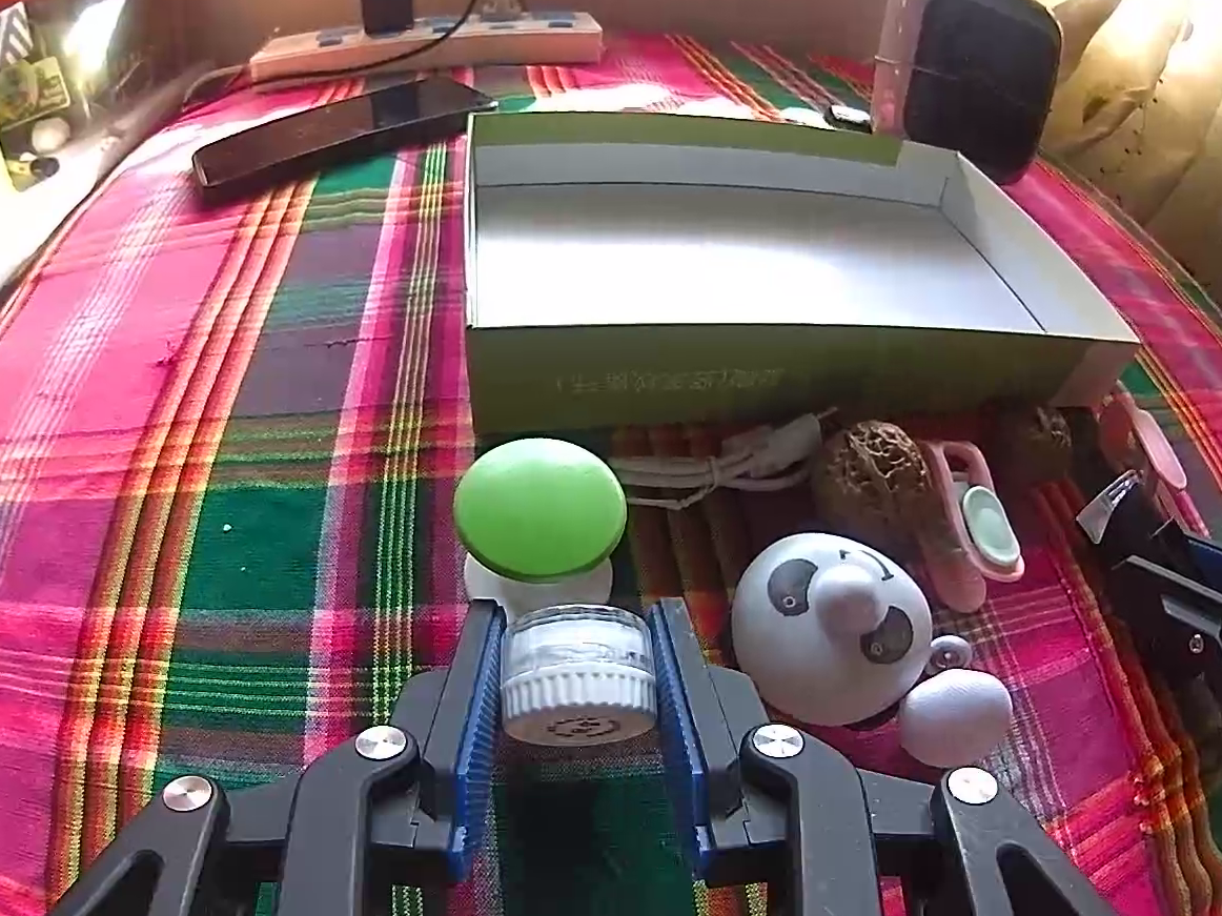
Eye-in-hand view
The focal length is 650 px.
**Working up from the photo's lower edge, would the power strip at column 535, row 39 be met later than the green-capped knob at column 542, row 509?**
yes

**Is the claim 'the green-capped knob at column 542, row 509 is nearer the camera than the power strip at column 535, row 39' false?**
no

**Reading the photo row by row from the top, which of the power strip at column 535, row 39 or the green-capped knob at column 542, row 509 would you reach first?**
the power strip

